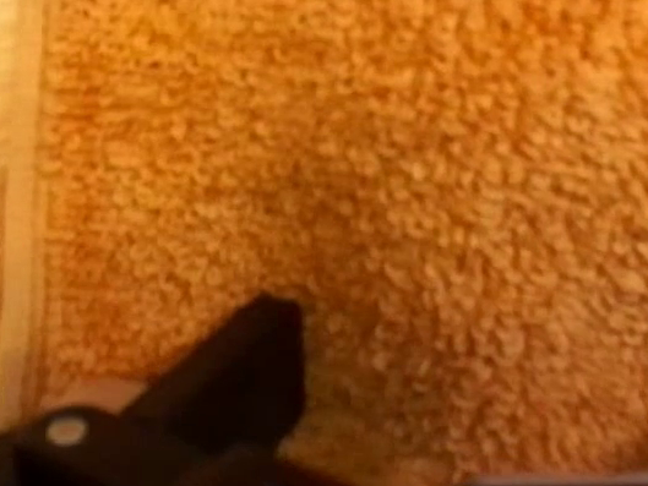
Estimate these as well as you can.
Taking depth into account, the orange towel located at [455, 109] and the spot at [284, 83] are 2.6cm apart.
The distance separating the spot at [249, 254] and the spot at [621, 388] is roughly 6.4cm.
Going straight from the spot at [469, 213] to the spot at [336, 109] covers 2.6cm.
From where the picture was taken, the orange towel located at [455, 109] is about 13.5cm away.
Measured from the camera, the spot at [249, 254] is 14.3cm away.
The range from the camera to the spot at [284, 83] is 13.7cm.
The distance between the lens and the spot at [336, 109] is 13.7cm.
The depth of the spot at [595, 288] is 14.0cm.
